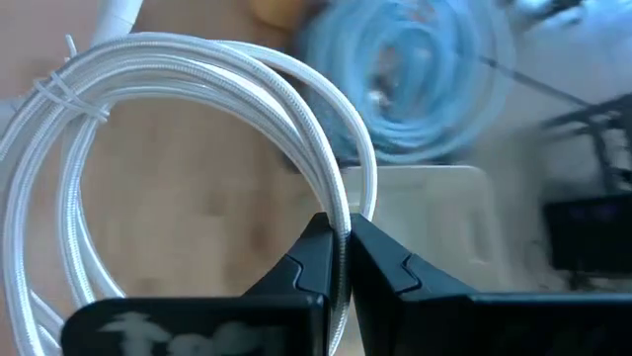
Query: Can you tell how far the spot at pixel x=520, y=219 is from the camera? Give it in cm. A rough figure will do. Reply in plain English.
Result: The range from the camera to the spot at pixel x=520, y=219 is 217 cm.
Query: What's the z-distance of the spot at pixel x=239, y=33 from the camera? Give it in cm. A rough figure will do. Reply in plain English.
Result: By my estimate, the spot at pixel x=239, y=33 is 31 cm from the camera.
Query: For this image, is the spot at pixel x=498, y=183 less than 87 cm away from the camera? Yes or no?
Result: no
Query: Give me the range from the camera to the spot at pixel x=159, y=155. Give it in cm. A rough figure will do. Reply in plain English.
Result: Seen from the camera, the spot at pixel x=159, y=155 lies at a depth of 25 cm.
